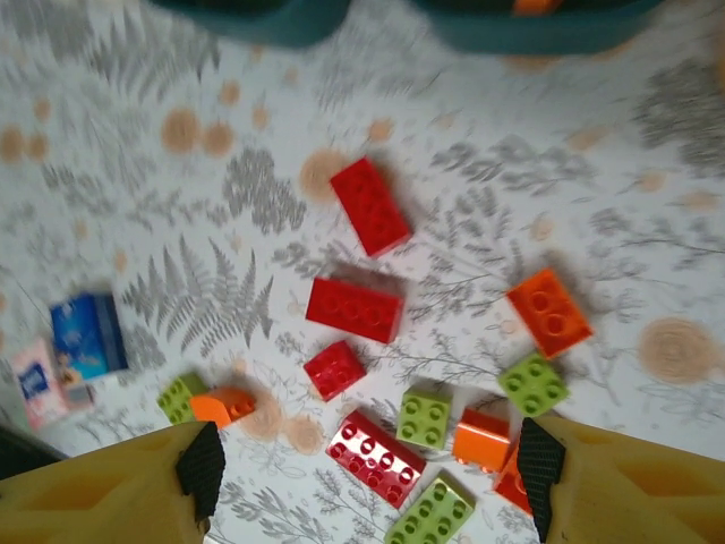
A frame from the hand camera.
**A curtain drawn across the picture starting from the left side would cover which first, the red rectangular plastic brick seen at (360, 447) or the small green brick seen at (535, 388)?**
the red rectangular plastic brick

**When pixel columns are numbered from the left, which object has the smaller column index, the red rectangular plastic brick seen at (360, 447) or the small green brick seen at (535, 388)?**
the red rectangular plastic brick

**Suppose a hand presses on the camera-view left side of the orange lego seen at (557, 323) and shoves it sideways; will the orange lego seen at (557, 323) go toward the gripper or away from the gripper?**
away from the gripper

